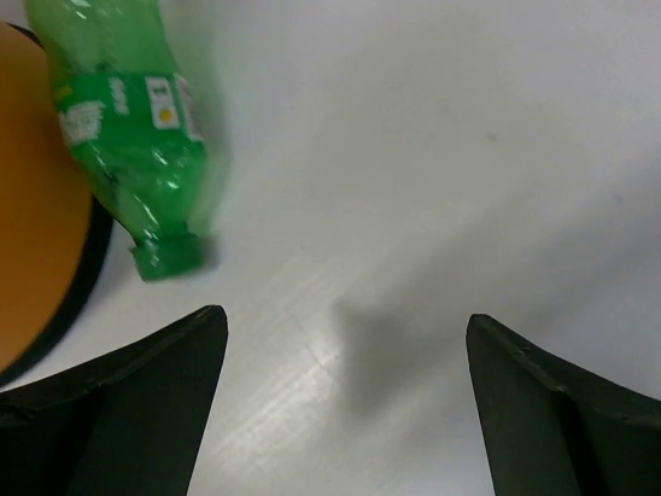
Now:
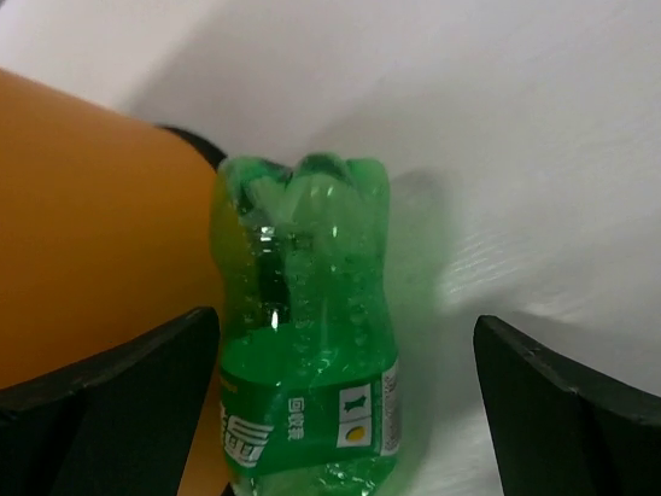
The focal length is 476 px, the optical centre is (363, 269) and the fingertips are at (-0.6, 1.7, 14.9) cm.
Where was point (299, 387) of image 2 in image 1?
[116, 71]
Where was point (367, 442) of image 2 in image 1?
[176, 124]
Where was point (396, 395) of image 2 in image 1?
[192, 101]
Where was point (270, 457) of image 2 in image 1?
[108, 131]
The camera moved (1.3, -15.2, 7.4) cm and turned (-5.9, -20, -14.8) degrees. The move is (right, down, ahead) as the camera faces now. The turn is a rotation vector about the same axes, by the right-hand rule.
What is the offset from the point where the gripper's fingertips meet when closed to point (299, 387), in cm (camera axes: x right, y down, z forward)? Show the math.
Match in image 1: (116, 71)
Lens distortion: small
Without the rotation = (116, 71) rotated by (5.9, 20, 14.8) degrees = (352, -2)
Parallax in y = -2 - 387 = -389 px
Pixels from centre = -2 - 269 = -271 px
Depth = (focal length * move down - pixels from centre * move ahead) / parallax = (476 * (-15.2) - (-271) * 7.4) / (-389) = (-7235.2 - (-2005.4)) / (-389) = -5229.8 / (-389) = 13.4 cm
Right of the camera = (x - centre x) * depth / focal length = (299 - 363) * 13.4 / 476 = -1.8 cm
Down from the camera = (y - centre y) * depth / focal length = (387 - 269) * 13.4 / 476 = 3.3 cm
From the fingertips = (right, down, depth) - fingertips = (-1.8, 3.3, 13.4) - (-0.6, 1.7, 14.9) = (-1.2, 1.6, -1.5) cm
Between the fingers? yes
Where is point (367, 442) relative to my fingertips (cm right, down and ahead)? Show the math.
Match in image 1: (176, 124)
Lens distortion: small
Without the rotation = (176, 124) rotated by (5.9, 20, 14.8) degrees = (393, 57)
Parallax in y = 57 - 442 = -385 px
Pixels from centre = 57 - 269 = -212 px
Depth = (focal length * move down - pixels from centre * move ahead) / parallax = (476 * (-15.2) - (-212) * 7.4) / (-385) = (-7235.2 - (-1568.8)) / (-385) = -5666.4 / (-385) = 14.7 cm
Right of the camera = (x - centre x) * depth / focal length = (367 - 363) * 14.7 / 476 = 0.1 cm
Down from the camera = (y - centre y) * depth / focal length = (442 - 269) * 14.7 / 476 = 5.3 cm
From the fingertips = (right, down, depth) - fingertips = (0.1, 5.3, 14.7) - (-0.6, 1.7, 14.9) = (0.7, 3.6, -0.2) cm
Between the fingers? no
